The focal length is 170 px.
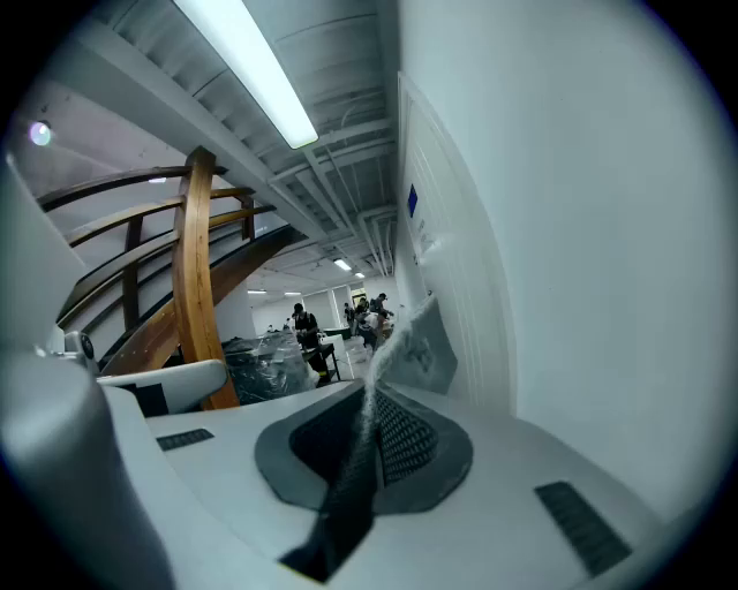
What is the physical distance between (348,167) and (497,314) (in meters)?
1.778

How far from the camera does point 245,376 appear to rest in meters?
1.121

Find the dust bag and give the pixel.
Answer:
(418, 342)

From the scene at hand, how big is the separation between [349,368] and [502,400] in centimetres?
406.2

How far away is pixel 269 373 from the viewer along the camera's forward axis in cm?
118.8

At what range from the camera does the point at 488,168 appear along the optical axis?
13.53 inches

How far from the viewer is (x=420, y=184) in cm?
88.5

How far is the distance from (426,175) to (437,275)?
0.586 m

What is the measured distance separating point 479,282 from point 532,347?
293mm

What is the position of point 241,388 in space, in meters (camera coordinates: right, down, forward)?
(-1.019, 0.698, 1.098)

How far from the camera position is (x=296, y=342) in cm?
172.7

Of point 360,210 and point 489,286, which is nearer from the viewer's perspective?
point 489,286

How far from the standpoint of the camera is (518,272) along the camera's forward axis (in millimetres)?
364

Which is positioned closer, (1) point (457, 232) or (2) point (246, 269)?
(1) point (457, 232)

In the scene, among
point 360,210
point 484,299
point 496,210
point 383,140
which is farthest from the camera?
point 360,210

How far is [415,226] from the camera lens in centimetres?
126.9

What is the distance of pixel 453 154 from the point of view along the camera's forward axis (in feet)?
1.518

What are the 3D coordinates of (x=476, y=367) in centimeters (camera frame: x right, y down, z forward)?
(49.3, 31.9, 73.0)
